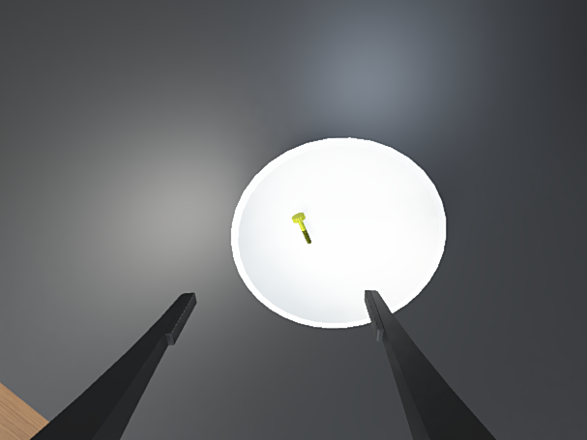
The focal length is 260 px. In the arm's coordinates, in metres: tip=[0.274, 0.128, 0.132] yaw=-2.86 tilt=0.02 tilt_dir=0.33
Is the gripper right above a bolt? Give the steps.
Bolt: at (304, 230)
Where the gripper would land: (287, 246)
Offset right in the image ≈ 0.010 m
Offset up in the image ≈ 0.012 m
Image right, in the arm's axes = (cos(yaw), sin(yaw)) = (cos(-2.86), sin(-2.86)) = (-0.961, -0.278)
Image up, in the arm's axes = (-sin(yaw), cos(yaw)) = (0.278, -0.961)
Move = offset right × image right + offset up × image up = 0.010 × (-0.961, -0.278) + 0.012 × (0.278, -0.961) = (-0.006, -0.014) m
New position = tip + move = (0.274, 0.128) + (-0.006, -0.014) = (0.268, 0.114) m
Length of the move = √((-0.006)² + (-0.014)²) = 0.015 m
Lined up (within 0.02 m)? 0.015 < 0.02, so yes
